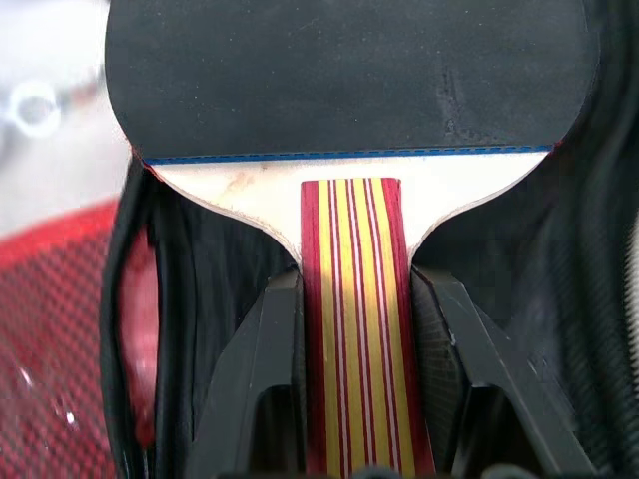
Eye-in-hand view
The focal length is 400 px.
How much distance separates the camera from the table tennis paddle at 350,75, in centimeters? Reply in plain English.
11.8 centimetres, roughly.
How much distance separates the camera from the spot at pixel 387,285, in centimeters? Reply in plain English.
8.8 centimetres from the camera.
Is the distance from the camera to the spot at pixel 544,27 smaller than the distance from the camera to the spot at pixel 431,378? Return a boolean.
False
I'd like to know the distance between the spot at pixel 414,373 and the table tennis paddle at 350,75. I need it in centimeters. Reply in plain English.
Looks like 8.6 centimetres.
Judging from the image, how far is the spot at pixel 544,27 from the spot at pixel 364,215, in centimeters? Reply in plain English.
~8.7 centimetres
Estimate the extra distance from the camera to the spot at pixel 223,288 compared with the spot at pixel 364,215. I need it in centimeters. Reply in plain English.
By about 4.4 centimetres.
